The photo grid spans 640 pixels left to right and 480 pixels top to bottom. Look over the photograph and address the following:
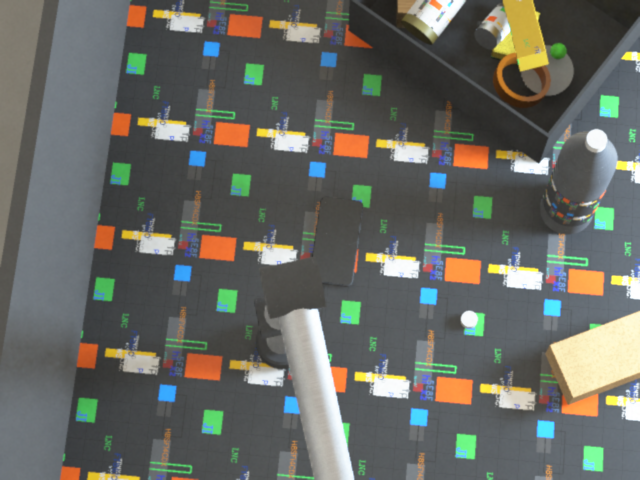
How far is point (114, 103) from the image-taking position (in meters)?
2.808

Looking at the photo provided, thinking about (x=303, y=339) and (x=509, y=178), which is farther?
(x=509, y=178)

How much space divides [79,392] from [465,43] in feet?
2.874

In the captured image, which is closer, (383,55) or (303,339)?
(303,339)

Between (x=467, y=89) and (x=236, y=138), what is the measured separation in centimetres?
39.4

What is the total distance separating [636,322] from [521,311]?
186 mm

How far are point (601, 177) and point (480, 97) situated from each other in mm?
294

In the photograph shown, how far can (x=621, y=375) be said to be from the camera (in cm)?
261.5

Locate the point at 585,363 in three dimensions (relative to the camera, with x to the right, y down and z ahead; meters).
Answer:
(0.416, 0.193, 2.620)

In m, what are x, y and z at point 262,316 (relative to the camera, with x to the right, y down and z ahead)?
(-0.085, 0.114, 2.482)

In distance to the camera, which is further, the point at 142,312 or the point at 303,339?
the point at 142,312

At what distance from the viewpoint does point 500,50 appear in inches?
110.75

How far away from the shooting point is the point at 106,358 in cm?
267.7

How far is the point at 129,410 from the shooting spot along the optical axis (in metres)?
2.651

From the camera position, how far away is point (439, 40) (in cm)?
285.2

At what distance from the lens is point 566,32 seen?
112.52 inches

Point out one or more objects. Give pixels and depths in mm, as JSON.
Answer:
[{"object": "phone", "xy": [337, 239], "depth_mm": 2733}]

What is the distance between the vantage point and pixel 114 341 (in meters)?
2.686
